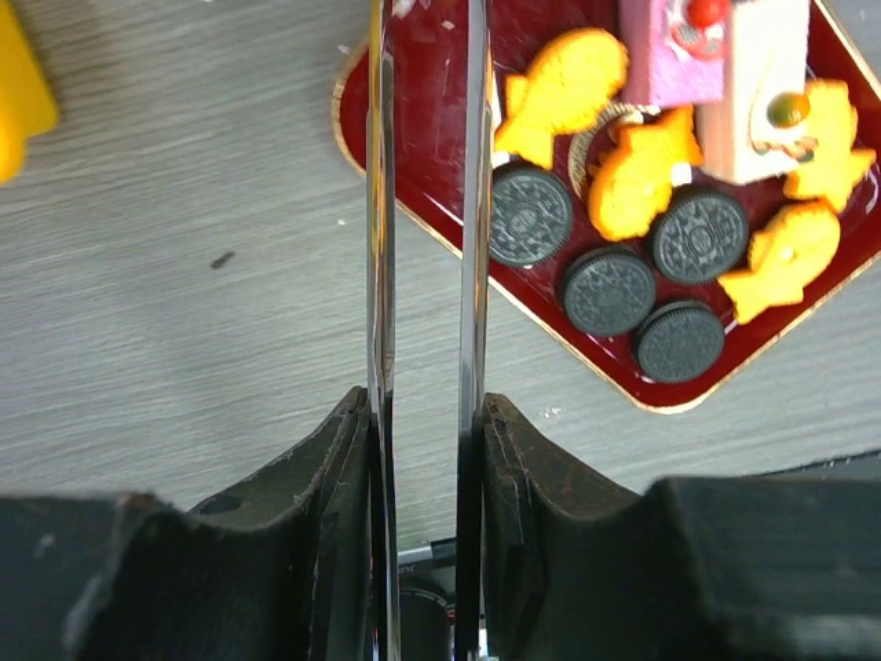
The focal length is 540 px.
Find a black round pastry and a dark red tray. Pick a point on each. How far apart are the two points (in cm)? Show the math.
Black round pastry: at (607, 295), depth ≈ 26.1 cm
Dark red tray: at (430, 35), depth ≈ 21.9 cm
Difference across the image ≈ 13.4 cm
Depth difference = 26.1 − 21.9 = 4.2 cm
Straight-line distance = √(difference across the image² + depth difference²) = √(13.4² + 4.2²) = 14.0 cm
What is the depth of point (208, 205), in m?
0.248
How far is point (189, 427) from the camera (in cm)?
30.3
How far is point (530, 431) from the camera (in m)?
0.106
